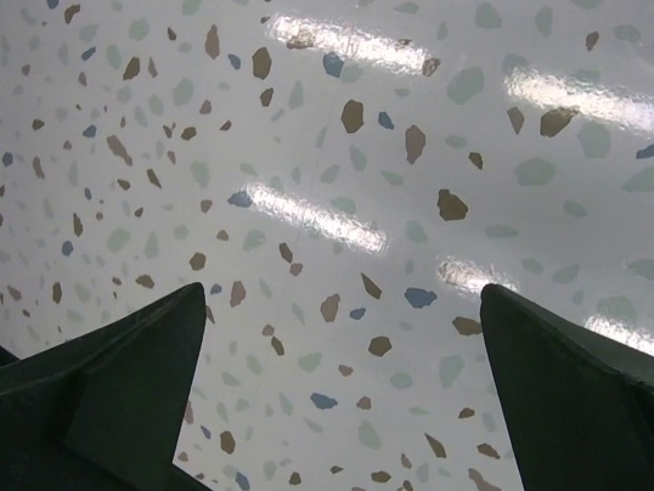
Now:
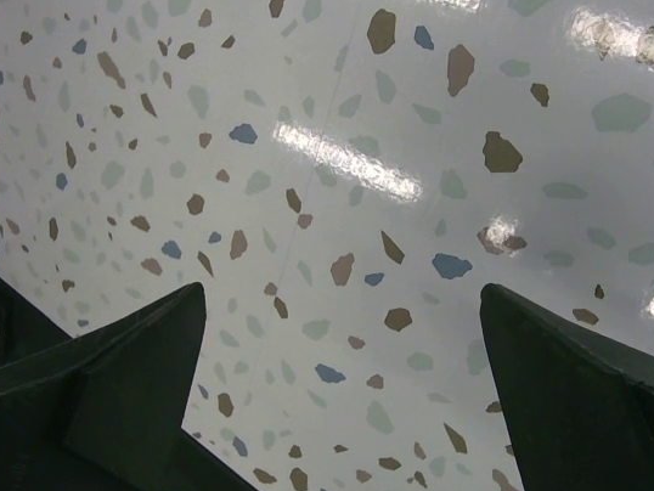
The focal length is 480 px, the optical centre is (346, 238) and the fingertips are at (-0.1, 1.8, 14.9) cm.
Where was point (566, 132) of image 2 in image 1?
[498, 187]
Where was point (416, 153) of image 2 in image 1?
[385, 209]
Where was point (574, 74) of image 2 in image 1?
[499, 145]
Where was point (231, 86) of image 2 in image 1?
[229, 161]
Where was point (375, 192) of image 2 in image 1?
[354, 241]
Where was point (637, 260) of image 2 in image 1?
[560, 281]
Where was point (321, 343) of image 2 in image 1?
[315, 374]
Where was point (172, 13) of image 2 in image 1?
[176, 104]
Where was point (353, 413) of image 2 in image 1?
[346, 435]
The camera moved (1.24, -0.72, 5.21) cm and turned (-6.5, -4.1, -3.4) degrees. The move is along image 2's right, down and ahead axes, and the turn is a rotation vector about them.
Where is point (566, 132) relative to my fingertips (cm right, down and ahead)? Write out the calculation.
In image 1: (498, 187)
Lens distortion: small
Without the rotation = (498, 187) rotated by (6.5, 4.1, 3.4) degrees = (544, 140)
Parallax in x = 544 − 566 = -22 px
Pixels from centre = 544 − 346 = 198 px
Depth = (focal length × move right − pixels from centre × move ahead) / parallax = (480 × 1.24 − 198 × 5.21) / (-22) = (595.2 − 1031.58) / (-22) = -436.38 / (-22) = 19.8 cm
Right of the camera = (x − centre x) × depth / focal length = (566 − 346) × 19.8 / 480 = 9.1 cm
Down from the camera = (y − centre y) × depth / focal length = (132 − 238) × 19.8 / 480 = -4.4 cm
Offset = (right, down, depth) − fingertips = (9.1, -4.4, 19.8) − (-0.1, 1.8, 14.9) = (9.2, -6.2, 4.9) cm
Is that point where the fingertips would close? no
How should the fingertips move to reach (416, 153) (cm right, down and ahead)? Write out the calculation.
In image 1: (385, 209)
Lens distortion: small
Without the rotation = (385, 209) rotated by (6.5, 4.1, 3.4) degrees = (424, 157)
Parallax in x = 424 − 416 = 8 px, too small to triangulate
Depth ≈ 22.3 cm
Right of the camera = (x − centre x) × depth / focal length = (416 − 346) × 22.3 / 480 = 3.3 cm
Down from the camera = (y − centre y) × depth / focal length = (153 − 238) × 22.3 / 480 = -3.9 cm
Offset = (right, down, depth) − fingertips = (3.3, -3.9, 22.3) − (-0.1, 1.8, 14.9) = (3.4, -5.7, 7.4) cm
Is that point where the fingertips would close? no
